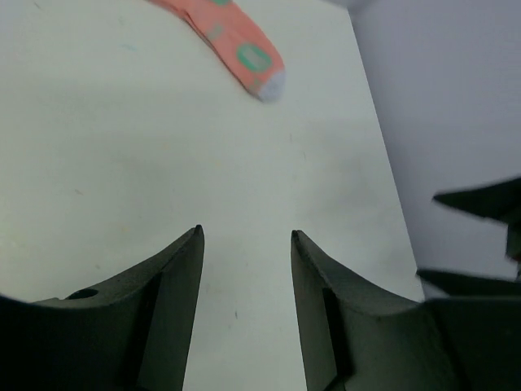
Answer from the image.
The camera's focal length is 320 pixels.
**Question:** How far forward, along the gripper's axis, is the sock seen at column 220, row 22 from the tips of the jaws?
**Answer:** Still 15.5 inches.

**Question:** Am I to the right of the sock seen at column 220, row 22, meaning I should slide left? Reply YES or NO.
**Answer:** YES.

